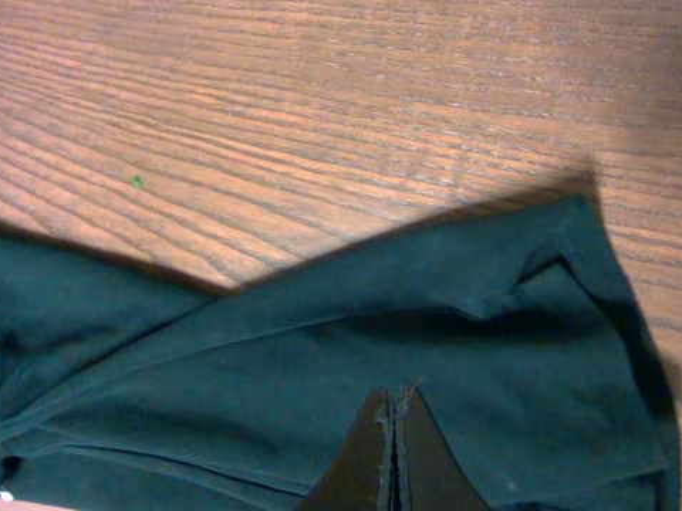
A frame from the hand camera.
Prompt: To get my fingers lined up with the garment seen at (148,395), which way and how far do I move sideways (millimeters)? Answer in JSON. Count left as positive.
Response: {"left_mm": 154}

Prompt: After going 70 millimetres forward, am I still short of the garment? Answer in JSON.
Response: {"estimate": true}

